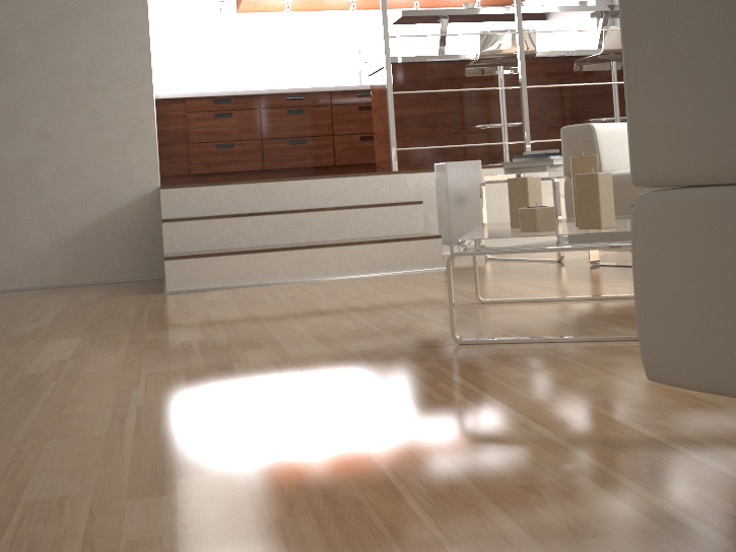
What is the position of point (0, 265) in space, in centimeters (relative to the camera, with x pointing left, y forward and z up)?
(176, 424, 5)

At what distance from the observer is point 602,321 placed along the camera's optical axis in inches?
92.9

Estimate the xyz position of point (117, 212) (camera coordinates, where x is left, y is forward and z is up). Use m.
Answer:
(1.24, 4.34, 0.31)

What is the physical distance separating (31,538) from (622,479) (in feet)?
2.41

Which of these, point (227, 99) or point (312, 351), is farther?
point (227, 99)

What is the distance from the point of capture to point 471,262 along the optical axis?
13.7 ft

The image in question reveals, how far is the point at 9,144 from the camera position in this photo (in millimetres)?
4197

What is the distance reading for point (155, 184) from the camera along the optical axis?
437 cm

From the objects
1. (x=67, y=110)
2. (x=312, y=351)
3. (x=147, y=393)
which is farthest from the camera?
(x=67, y=110)

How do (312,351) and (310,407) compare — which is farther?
(312,351)

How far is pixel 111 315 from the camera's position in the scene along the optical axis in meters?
3.11

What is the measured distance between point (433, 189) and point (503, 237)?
8.58ft

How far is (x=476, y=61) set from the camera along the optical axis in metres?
5.54

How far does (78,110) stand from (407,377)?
3018 mm

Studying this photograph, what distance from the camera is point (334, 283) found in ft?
12.0

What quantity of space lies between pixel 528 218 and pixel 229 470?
1.17 m

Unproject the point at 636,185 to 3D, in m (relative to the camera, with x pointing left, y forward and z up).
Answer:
(-0.26, 0.87, 0.09)

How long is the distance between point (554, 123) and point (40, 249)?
11.8 ft

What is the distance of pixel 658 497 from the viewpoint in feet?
3.63

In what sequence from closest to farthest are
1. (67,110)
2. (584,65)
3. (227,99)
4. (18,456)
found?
(18,456), (67,110), (584,65), (227,99)

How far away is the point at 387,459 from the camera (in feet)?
4.32

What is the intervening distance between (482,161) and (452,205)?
5.87 ft
